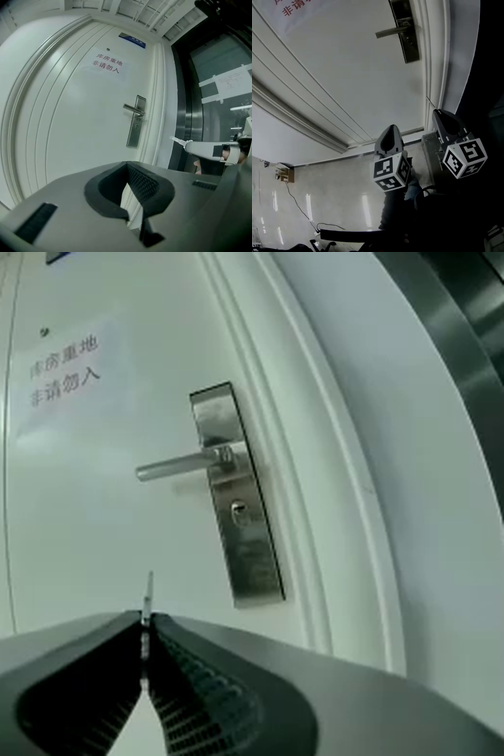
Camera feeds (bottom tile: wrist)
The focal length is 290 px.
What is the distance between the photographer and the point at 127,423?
44.4 cm

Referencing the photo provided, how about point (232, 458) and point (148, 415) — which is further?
point (148, 415)

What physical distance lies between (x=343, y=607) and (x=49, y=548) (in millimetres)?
477

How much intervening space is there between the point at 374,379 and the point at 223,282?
297 millimetres

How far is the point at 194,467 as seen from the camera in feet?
1.21

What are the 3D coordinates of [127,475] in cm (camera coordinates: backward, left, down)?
(-43.6, 19.9, -4.5)

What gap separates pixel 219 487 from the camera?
0.41 meters

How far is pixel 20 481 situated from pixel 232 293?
53.9cm

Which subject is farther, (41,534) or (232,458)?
(41,534)

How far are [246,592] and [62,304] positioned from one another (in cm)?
73.2

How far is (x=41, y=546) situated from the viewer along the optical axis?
434 mm

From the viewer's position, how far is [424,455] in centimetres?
37.3

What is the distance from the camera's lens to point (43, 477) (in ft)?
1.46

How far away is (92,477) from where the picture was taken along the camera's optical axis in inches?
17.28

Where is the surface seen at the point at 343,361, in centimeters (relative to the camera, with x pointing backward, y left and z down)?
(-39.1, -13.8, -19.3)

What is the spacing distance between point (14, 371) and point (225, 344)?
509 millimetres

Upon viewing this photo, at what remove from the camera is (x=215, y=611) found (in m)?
0.41

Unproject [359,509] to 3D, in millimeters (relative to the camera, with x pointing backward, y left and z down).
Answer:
(-356, -128, 8)

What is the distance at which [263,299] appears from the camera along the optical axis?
0.40 m

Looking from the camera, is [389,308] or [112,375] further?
[112,375]

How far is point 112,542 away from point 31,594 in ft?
0.69
